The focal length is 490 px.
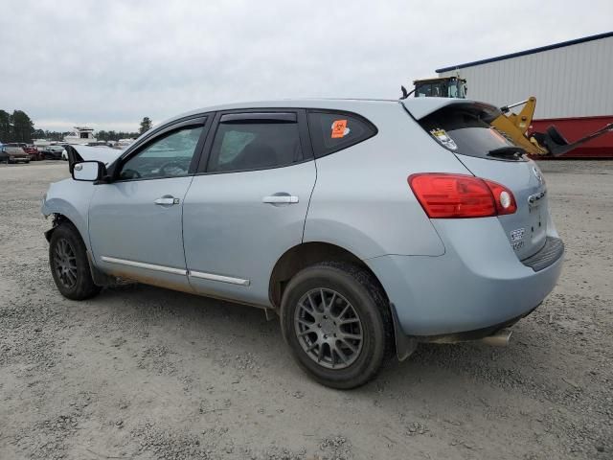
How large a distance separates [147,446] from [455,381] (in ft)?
5.90

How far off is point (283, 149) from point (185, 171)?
2.90 ft

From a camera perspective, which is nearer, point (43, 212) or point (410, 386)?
point (410, 386)

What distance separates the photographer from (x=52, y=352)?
3471 mm

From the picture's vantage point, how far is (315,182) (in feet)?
9.35

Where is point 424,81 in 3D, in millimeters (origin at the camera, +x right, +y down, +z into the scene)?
(4628, -5790, 19031)

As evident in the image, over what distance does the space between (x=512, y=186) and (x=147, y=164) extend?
2.72 m

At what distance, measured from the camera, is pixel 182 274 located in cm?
354

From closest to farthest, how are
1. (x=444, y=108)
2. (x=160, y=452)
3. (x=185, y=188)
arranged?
(x=160, y=452)
(x=444, y=108)
(x=185, y=188)

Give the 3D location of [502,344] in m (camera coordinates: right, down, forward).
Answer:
(1.09, 0.64, 2.70)

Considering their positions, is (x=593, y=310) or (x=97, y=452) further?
(x=593, y=310)

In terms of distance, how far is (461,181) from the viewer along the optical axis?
97.6 inches

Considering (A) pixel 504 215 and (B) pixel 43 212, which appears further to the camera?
(B) pixel 43 212

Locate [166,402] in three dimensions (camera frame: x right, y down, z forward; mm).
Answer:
(-809, 991, 2805)

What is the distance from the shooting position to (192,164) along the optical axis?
3.53 meters

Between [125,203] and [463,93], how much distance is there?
1778 cm

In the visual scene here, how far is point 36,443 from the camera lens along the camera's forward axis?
2.44 m

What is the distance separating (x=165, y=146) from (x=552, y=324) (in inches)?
131

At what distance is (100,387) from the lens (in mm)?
2977

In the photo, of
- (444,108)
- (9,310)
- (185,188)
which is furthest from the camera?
(9,310)

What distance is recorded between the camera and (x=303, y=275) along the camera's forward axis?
2.88m

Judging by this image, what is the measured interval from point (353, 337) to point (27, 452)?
1739mm

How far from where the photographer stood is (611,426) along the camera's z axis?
246 centimetres
